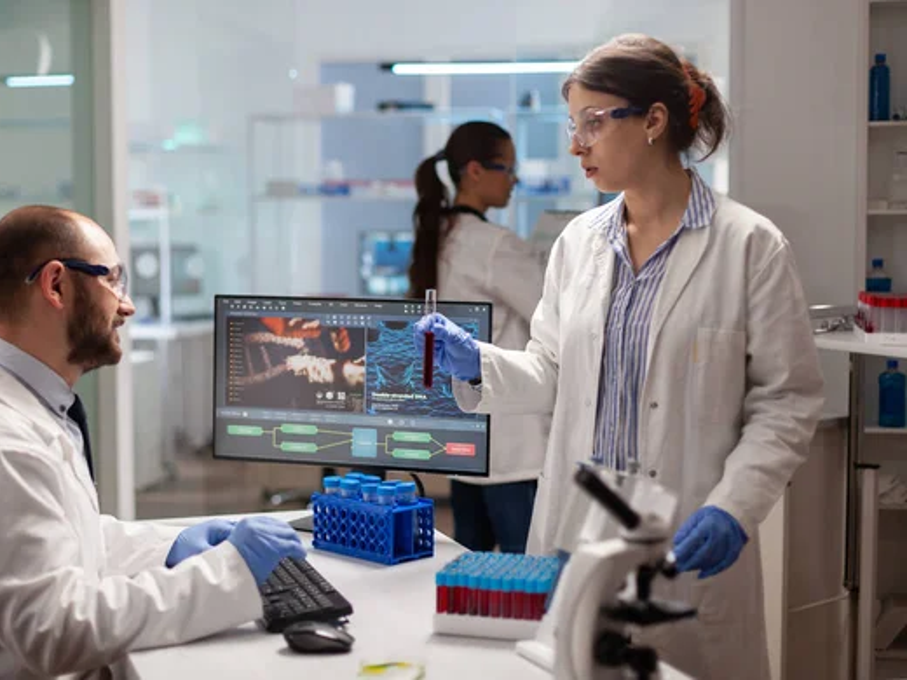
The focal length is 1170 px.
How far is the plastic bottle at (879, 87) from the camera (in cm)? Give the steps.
Edge pixels: (879, 53), (879, 121)
Real span ≈ 23.2 cm
Apparent span = 121 - 53 = 68 px
Distance = focal length · real span / apparent span = 1170 · 23.2 / 68 = 399.2 cm
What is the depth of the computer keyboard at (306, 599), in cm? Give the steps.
Edge pixels: (262, 606), (352, 607)
Real span ≈ 14.1 cm
Apparent span = √((352 - 262)² + (607 - 606)²) = 90 px
Distance = focal length · real span / apparent span = 1170 · 14.1 / 90 = 183.3 cm
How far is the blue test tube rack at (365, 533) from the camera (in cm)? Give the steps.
Edge pixels: (313, 527), (435, 533)
Real span ≈ 22.5 cm
Apparent span = √((435 - 313)² + (533 - 527)²) = 122 px
Distance = focal length · real span / apparent span = 1170 · 22.5 / 122 = 215.8 cm
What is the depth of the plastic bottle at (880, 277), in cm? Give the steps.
Edge pixels: (878, 257), (878, 292)
Real span ≈ 12.2 cm
Apparent span = 292 - 257 = 35 px
Distance = focal length · real span / apparent span = 1170 · 12.2 / 35 = 407.8 cm
